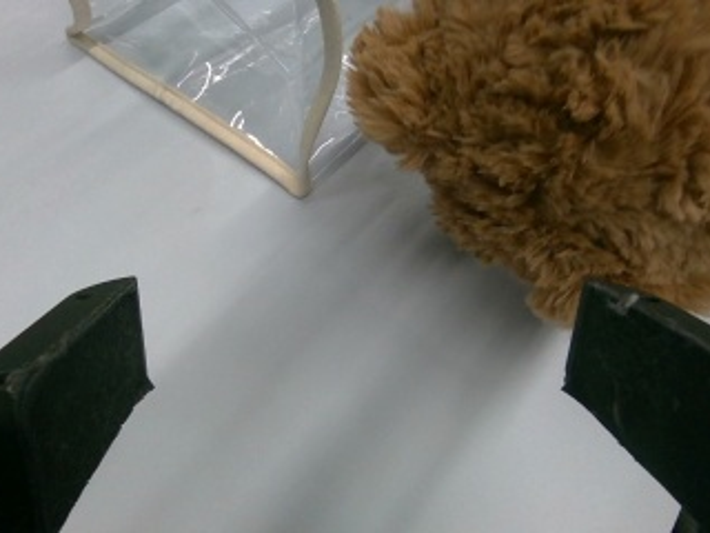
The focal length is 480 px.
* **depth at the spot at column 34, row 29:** 31 cm
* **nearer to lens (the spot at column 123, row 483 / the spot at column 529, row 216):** the spot at column 529, row 216
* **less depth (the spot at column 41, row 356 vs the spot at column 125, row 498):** the spot at column 41, row 356
